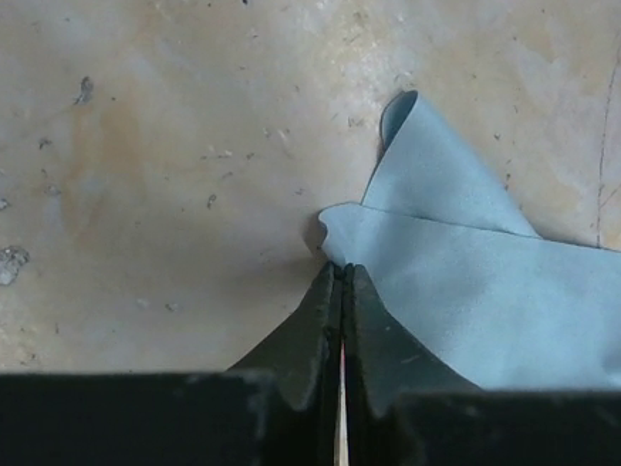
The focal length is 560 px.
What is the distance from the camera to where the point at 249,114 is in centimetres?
13.6

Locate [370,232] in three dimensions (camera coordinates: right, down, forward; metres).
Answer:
(0.017, 0.000, 0.153)

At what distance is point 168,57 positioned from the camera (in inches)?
5.02

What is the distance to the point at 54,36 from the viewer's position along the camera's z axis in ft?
0.395

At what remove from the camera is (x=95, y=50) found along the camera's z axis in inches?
4.85

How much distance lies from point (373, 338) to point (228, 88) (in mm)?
72

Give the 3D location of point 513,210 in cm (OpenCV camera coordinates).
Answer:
(6.0, -0.6, 16.0)

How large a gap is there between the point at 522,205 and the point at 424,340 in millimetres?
51

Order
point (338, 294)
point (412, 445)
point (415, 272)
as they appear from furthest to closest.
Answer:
point (415, 272)
point (338, 294)
point (412, 445)

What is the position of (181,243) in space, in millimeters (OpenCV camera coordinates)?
(-32, 3, 140)

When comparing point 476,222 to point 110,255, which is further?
point 476,222

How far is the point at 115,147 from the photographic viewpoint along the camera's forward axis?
13.0 centimetres

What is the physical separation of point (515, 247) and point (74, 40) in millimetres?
128

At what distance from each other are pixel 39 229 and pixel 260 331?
60mm

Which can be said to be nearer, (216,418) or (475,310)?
(216,418)

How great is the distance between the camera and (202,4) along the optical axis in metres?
0.126

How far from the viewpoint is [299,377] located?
7.8 centimetres

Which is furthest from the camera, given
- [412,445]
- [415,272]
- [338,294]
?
[415,272]

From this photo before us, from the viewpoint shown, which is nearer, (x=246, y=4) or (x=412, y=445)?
(x=412, y=445)

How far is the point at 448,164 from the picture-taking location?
0.494ft

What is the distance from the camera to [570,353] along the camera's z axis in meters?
0.177

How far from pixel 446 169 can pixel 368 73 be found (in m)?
0.034
